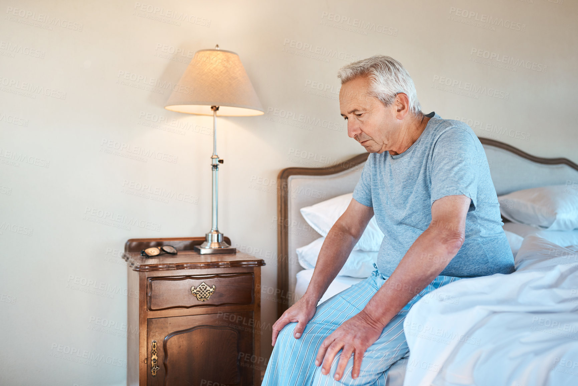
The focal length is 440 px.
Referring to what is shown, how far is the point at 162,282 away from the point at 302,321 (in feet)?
2.41

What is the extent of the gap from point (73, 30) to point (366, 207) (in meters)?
1.56

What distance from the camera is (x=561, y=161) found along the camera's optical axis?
8.77ft

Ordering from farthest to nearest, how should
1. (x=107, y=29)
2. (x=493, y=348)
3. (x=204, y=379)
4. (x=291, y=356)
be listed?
(x=107, y=29) → (x=204, y=379) → (x=291, y=356) → (x=493, y=348)

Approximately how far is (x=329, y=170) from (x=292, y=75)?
53 centimetres

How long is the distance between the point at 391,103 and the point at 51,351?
6.02 feet

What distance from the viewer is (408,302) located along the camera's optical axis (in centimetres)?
103

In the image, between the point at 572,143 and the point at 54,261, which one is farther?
the point at 572,143

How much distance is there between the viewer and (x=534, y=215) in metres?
2.21

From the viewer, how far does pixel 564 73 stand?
2.75m

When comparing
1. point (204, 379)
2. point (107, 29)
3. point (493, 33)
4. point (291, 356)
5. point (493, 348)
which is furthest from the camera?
point (493, 33)

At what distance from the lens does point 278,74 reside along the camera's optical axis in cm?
228

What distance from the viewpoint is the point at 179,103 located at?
1851mm

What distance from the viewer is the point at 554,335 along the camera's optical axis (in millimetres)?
901

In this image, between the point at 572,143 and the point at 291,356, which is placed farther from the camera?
the point at 572,143

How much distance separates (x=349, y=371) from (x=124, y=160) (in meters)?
1.53

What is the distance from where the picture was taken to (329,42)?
236 cm

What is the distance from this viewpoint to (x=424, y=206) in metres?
1.18

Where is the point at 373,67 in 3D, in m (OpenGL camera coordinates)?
(0.23, 0.34, -1.21)

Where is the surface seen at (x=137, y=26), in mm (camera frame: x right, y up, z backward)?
(-710, 779, -2078)

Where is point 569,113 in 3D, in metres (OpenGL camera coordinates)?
(1.74, 0.49, -2.76)

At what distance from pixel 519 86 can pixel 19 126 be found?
2.69 metres
